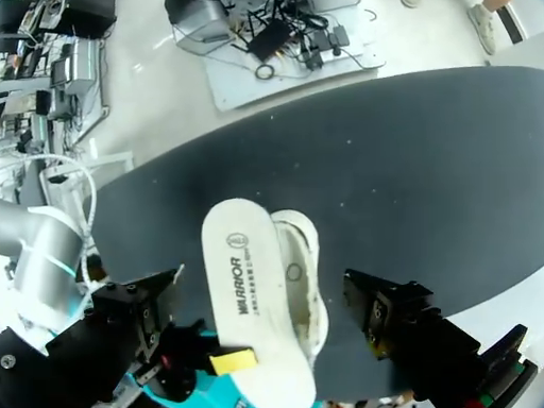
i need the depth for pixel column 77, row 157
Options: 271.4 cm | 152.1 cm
152.1 cm

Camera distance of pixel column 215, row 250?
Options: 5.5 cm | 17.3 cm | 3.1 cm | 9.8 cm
17.3 cm

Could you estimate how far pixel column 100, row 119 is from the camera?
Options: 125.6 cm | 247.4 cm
125.6 cm

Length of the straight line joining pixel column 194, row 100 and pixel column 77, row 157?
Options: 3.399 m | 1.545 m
1.545 m

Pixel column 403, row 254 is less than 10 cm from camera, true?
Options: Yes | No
No

